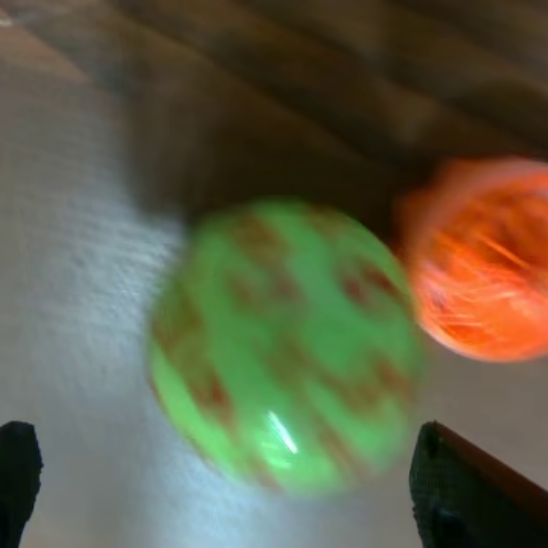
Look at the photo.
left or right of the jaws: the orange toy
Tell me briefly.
Confirmed: right.
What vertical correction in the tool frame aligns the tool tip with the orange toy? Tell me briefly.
Target offset 3.0 cm up.
